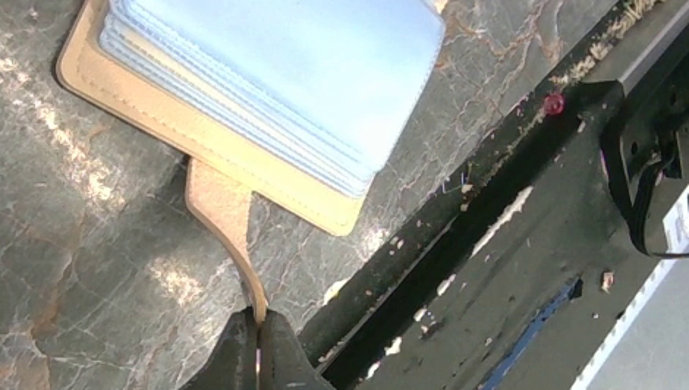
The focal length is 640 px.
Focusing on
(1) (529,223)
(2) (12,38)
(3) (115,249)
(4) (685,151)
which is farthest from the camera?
(4) (685,151)

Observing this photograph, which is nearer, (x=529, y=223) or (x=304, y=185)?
(x=304, y=185)

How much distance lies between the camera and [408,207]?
0.231 metres

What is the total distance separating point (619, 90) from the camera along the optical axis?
0.315 m

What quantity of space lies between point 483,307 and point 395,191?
0.076 meters

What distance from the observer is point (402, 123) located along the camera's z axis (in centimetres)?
20.8

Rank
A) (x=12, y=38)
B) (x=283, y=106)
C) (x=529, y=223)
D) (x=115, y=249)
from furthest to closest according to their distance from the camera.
(x=529, y=223)
(x=283, y=106)
(x=115, y=249)
(x=12, y=38)

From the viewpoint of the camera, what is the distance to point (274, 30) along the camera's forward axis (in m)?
0.174

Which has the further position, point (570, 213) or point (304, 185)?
point (570, 213)

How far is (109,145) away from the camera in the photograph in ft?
0.507

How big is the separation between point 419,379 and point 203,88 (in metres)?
0.147

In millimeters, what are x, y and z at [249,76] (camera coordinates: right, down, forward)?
(-25, -31, 170)

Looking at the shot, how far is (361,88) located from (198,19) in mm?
57

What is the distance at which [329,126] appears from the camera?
0.191 m

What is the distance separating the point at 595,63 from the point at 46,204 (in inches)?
10.87

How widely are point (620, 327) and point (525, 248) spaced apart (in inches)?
4.21

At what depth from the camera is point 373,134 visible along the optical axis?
20.2cm

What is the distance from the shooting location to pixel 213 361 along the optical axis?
0.359 ft

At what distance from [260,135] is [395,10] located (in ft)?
0.200

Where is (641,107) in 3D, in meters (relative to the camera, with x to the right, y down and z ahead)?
(0.135, -0.039, 0.315)

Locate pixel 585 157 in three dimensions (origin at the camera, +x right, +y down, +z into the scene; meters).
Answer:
(0.108, -0.016, 0.305)

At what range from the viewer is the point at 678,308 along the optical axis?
398 mm

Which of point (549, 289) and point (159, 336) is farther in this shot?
point (549, 289)
